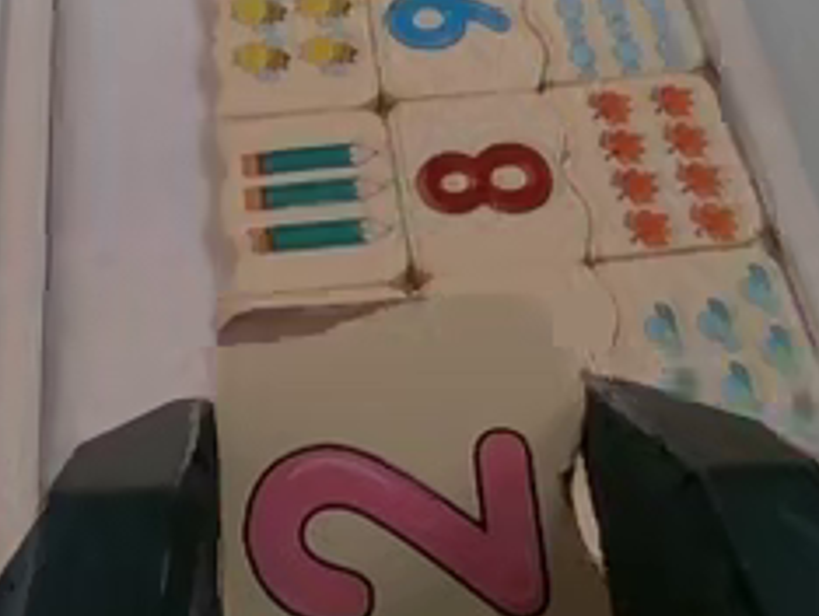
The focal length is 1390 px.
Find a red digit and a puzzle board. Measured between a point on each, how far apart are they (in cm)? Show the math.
Red digit: at (456, 183), depth ≈ 21.7 cm
Puzzle board: at (540, 96), depth ≈ 22.7 cm
Gap in the image plane ≈ 2.1 cm
Depth gap = 22.7 − 21.7 = 1.0 cm
Total distance = √(gap in the image plane² + depth gap²) = √(2.1² + 1.0²) = 2.3 cm
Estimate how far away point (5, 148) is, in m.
0.230
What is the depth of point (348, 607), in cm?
9.4
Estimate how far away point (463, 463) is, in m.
0.096
